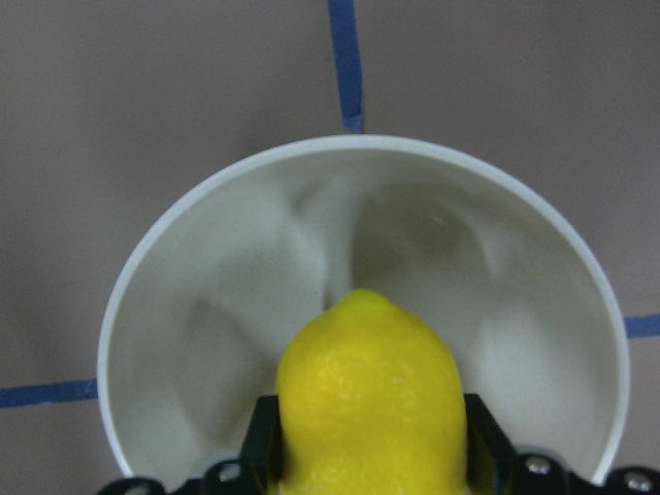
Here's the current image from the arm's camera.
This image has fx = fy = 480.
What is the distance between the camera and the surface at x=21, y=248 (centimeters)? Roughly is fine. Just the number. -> 21
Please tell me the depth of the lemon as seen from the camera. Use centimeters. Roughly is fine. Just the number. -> 13
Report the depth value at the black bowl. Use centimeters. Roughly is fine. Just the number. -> Not found
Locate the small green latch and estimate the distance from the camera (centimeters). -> Not in frame
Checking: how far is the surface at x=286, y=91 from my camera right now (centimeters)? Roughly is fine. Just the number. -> 19
